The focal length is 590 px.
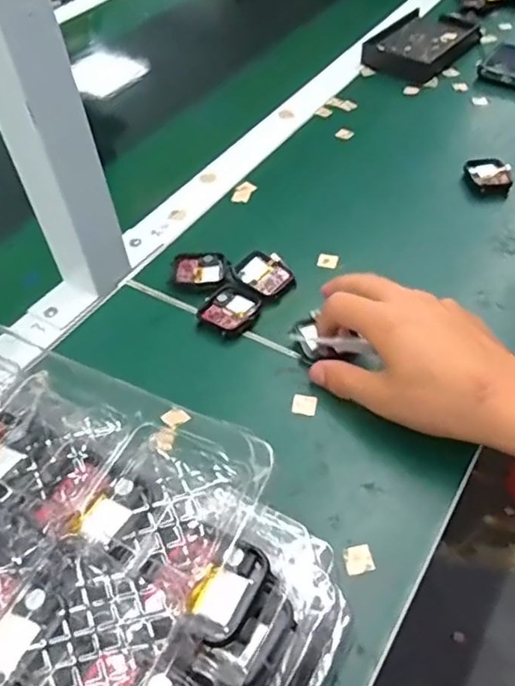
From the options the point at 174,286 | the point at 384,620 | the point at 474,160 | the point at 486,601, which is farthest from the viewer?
the point at 486,601

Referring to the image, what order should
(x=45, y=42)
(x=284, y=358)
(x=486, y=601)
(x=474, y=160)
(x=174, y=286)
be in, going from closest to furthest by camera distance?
(x=45, y=42), (x=284, y=358), (x=174, y=286), (x=474, y=160), (x=486, y=601)

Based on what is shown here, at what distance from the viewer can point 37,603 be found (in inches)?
8.18

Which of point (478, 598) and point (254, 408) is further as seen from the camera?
point (478, 598)

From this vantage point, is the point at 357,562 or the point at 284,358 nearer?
the point at 357,562

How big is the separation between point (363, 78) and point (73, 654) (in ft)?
2.221

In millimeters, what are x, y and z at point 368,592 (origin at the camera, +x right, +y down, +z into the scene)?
(60, 134, 308)

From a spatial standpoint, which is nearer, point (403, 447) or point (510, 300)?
point (403, 447)

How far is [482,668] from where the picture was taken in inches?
35.65

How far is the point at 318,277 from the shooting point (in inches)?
18.96

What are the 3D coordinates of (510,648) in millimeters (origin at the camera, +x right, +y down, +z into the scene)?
(410, 496, 918)

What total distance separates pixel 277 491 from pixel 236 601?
150mm

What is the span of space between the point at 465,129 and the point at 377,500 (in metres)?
0.441

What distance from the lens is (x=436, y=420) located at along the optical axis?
1.096ft

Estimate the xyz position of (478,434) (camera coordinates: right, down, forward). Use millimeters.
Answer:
(125, 52, 326)

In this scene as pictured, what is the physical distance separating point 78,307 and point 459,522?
0.863 m

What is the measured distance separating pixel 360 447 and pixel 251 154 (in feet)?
1.150

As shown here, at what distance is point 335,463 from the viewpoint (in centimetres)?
36.2

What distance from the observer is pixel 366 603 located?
0.999ft

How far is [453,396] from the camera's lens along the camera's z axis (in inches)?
12.80

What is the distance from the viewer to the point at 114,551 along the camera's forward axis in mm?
209

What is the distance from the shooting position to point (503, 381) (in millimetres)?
320

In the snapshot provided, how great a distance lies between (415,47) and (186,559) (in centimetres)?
68.9
